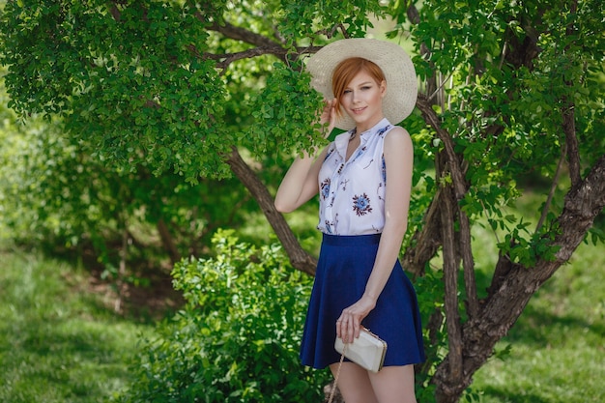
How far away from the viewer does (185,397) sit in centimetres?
400

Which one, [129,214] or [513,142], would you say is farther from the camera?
[129,214]

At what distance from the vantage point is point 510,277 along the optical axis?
3.57 m

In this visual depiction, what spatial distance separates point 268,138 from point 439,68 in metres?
0.95

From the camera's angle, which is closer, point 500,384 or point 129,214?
point 500,384

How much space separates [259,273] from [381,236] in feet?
5.87

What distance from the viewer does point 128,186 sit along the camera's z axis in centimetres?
646

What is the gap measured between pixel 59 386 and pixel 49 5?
8.82ft

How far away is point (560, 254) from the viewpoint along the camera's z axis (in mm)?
3410

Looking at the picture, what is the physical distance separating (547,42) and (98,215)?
4307 millimetres

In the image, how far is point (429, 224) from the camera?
3.83 meters

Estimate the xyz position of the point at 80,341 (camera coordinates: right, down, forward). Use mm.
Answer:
(-1593, 1007, 5926)

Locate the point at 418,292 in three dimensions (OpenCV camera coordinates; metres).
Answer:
(0.53, 0.41, 3.75)

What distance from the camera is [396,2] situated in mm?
3951

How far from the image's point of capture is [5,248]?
25.1 ft

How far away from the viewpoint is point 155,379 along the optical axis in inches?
165

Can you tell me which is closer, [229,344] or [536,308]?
[229,344]

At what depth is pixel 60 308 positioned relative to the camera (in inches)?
259

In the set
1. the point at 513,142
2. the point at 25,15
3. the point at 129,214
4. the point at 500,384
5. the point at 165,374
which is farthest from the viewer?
the point at 129,214

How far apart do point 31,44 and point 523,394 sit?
3.63m

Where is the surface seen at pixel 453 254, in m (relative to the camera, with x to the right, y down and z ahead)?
(0.66, 0.23, 3.63)

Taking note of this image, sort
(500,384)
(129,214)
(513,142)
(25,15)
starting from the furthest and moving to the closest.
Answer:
(129,214), (500,384), (513,142), (25,15)

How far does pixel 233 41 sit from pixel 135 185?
1.75 metres
